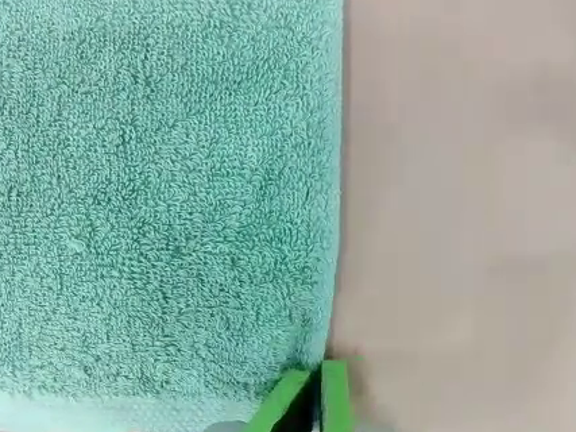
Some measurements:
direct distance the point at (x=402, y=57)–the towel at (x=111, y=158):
0.088 m
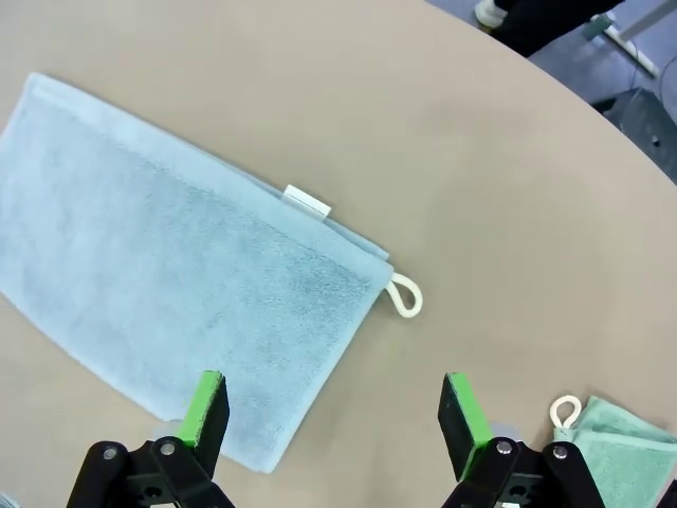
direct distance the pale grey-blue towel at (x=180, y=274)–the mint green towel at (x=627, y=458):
0.402 m
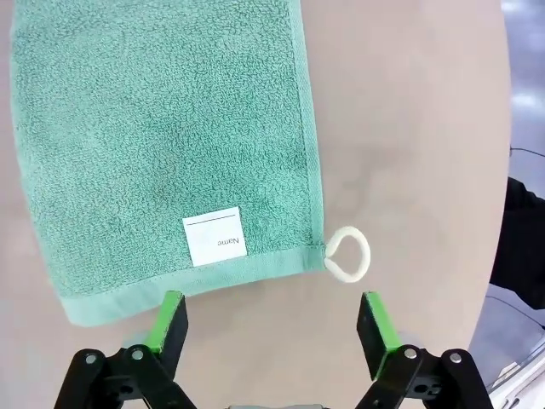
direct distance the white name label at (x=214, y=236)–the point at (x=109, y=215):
0.063 m
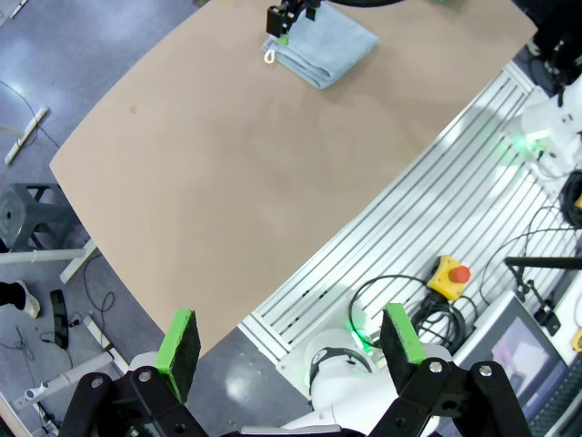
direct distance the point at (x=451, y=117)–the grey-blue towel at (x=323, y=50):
0.301 m
